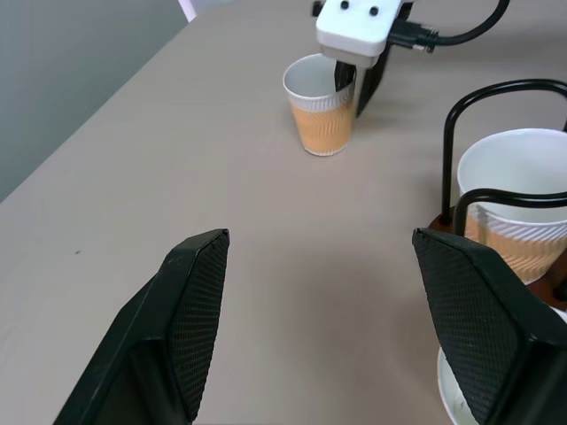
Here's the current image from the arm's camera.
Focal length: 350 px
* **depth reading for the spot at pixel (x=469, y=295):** 7.3 cm
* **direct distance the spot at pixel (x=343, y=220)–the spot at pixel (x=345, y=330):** 10.6 cm
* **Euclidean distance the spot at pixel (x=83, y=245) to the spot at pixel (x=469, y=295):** 45.9 cm
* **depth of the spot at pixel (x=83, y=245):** 43.0 cm
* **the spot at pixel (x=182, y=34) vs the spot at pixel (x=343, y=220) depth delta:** 48.0 cm
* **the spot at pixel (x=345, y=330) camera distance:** 26.5 cm
